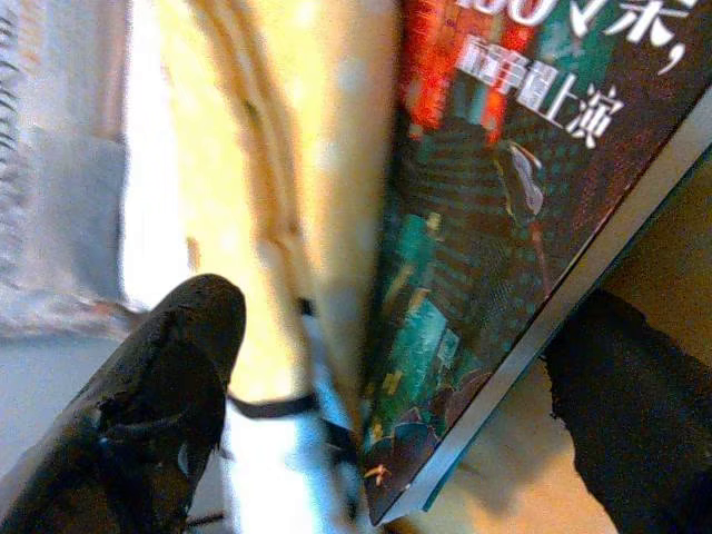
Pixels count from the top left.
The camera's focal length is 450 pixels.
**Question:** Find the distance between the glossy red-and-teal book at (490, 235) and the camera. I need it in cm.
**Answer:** Approx. 9 centimetres

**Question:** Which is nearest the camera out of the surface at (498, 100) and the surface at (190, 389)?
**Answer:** The surface at (190, 389)

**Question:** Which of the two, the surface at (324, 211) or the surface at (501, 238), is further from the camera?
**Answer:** The surface at (324, 211)

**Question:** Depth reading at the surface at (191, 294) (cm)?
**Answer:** Approx. 9 centimetres

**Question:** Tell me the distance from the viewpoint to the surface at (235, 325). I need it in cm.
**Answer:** Approx. 9 centimetres

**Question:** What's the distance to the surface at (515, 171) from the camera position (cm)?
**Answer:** Approx. 8 centimetres

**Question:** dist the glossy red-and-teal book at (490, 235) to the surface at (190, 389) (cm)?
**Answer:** Approx. 6 centimetres

